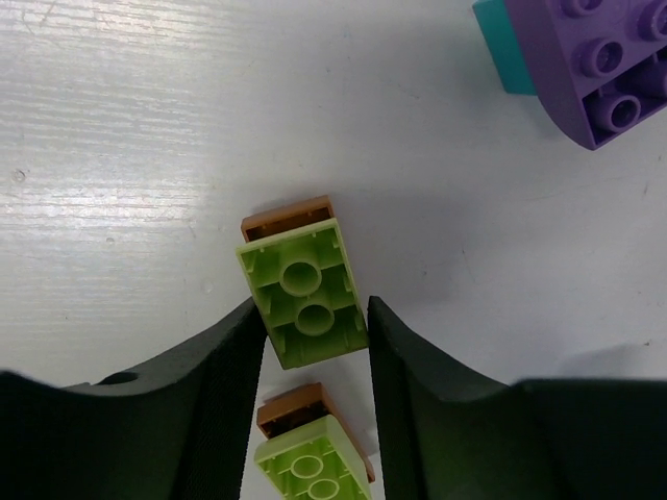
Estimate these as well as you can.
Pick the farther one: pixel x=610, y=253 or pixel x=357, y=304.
pixel x=610, y=253

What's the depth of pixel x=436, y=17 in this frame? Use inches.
5.0 inches

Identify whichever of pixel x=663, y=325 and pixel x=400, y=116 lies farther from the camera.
pixel x=663, y=325

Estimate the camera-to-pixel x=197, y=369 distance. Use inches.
3.1 inches

